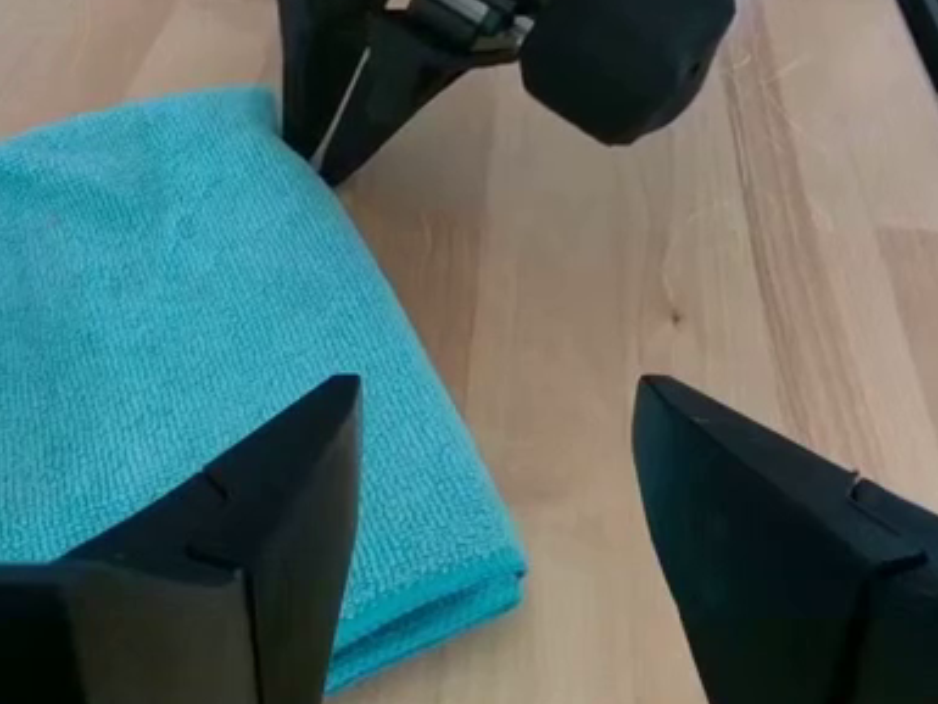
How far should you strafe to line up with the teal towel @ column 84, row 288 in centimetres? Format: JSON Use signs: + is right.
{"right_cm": -11.8}
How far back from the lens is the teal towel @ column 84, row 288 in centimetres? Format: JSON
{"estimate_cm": 24.8}
